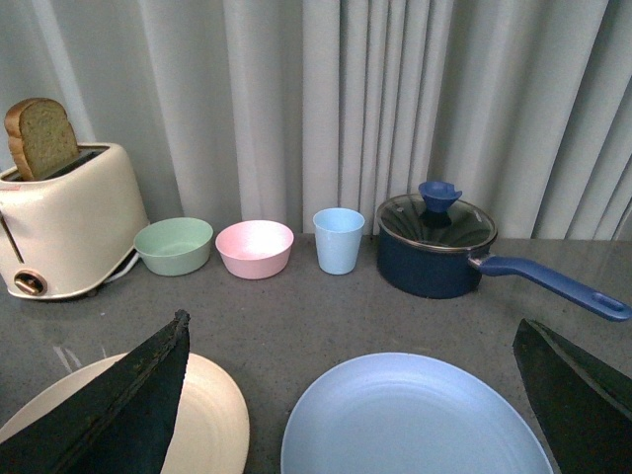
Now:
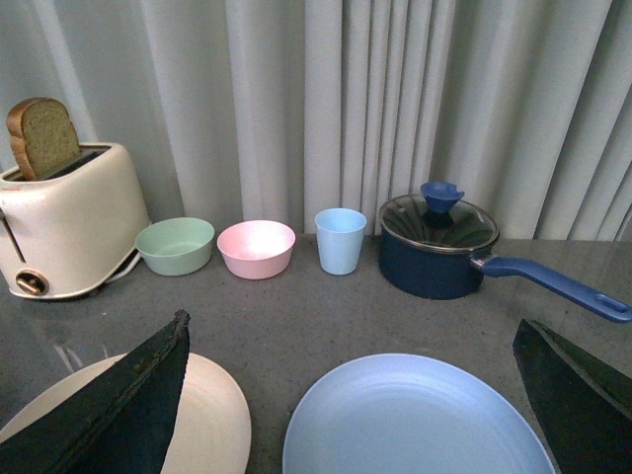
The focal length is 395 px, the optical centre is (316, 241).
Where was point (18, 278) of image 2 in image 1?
[16, 279]
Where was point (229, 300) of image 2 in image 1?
[228, 300]
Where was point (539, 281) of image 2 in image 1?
[537, 280]
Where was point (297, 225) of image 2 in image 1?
[296, 225]
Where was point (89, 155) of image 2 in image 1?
[87, 155]
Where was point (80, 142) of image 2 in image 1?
[78, 142]
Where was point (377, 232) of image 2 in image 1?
[375, 232]
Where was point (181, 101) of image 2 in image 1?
[179, 101]
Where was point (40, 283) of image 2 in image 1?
[39, 284]
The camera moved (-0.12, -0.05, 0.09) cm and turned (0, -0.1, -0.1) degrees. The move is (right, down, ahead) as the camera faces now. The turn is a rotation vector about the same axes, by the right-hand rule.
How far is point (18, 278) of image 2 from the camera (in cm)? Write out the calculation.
Same point in image 1: (16, 279)
Lens distortion: small
Without the rotation = (16, 279) rotated by (0, 0.1, 0.1) degrees = (17, 278)
Parallax in x = 17 - 18 = -1 px, too small to triangulate
Depth by eye: about 48.9 cm
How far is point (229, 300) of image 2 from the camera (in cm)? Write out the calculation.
Same point in image 1: (228, 300)
Lens distortion: small
Without the rotation = (228, 300) rotated by (0, 0.1, 0.1) degrees = (229, 300)
Parallax in x = 229 - 229 = 0 px, too small to triangulate
Depth by eye: about 53.6 cm
